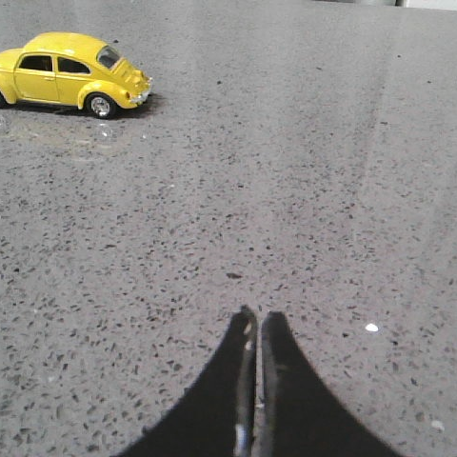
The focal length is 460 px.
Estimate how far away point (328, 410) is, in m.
0.074
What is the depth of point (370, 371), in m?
0.161
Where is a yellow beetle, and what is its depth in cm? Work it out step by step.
Position in the image: (59, 75)
Endpoints: (57, 105), (63, 33)
Span in the image = √((63 − 57)² + (105 − 33)²) = 72 px
Actual span ≈ 4.5 cm
Depth = focal length × actual span ÷ span in the image = 460 × 4.5 ÷ 72 = 28.8 cm
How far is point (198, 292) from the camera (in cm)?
18.4
